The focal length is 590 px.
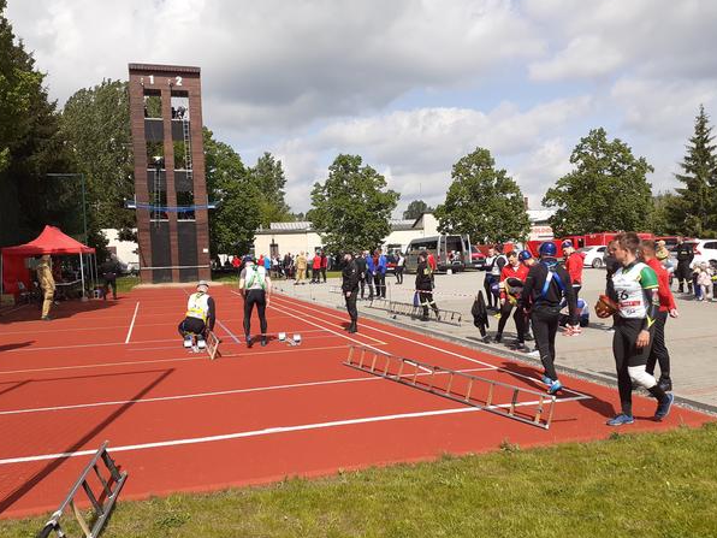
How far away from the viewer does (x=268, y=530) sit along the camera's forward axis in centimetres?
388

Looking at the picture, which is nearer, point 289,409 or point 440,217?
point 289,409

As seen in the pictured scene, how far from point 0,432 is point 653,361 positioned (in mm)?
7599

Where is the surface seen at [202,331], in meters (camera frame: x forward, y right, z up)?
(11.59, -3.09, -1.24)

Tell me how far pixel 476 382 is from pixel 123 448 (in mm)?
4843

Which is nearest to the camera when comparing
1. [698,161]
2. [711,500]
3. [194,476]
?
[711,500]

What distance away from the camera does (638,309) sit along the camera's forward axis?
230 inches

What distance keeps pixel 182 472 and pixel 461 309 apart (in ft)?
43.8

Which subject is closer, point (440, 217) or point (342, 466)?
point (342, 466)

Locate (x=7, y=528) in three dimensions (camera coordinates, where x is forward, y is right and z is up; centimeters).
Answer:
(406, -245, -181)

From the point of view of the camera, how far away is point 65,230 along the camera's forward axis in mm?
36882

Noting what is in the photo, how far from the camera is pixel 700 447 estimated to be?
5098mm

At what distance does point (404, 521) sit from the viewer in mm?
3903

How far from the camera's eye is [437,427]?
6.26m

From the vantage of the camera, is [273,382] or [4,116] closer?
[273,382]

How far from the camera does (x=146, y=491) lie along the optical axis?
15.6 ft

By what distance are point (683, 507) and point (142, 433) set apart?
520cm

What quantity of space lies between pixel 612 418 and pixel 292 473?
3.57 meters

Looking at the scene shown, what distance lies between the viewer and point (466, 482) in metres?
4.53

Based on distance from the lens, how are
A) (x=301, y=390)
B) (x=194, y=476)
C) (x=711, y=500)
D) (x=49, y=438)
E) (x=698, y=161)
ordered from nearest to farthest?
(x=711, y=500)
(x=194, y=476)
(x=49, y=438)
(x=301, y=390)
(x=698, y=161)

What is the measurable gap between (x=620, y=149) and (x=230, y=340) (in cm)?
5341

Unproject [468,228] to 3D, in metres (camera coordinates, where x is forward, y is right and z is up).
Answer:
(55.76, 10.48, 3.88)

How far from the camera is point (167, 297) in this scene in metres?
29.1
